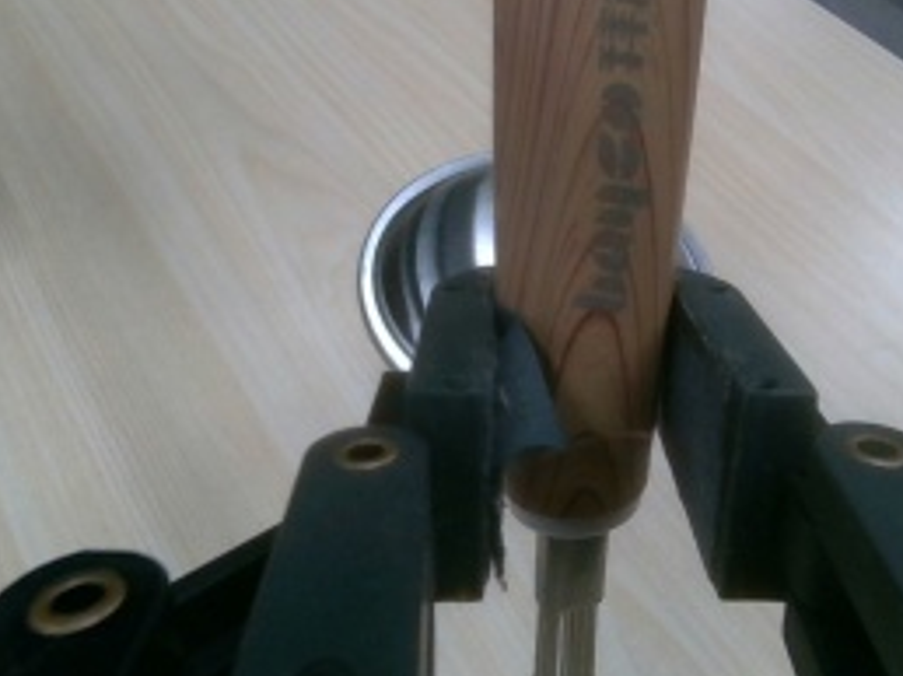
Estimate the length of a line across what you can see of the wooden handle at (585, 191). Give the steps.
True size: about 2.1 cm
Edge pixels: (494, 189), (680, 195)
Size in the image = sqrt((680 - 494)^2 + (195 - 189)^2) = 186 px
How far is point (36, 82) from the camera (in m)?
0.355
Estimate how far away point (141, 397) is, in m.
0.265
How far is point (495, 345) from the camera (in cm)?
8.6
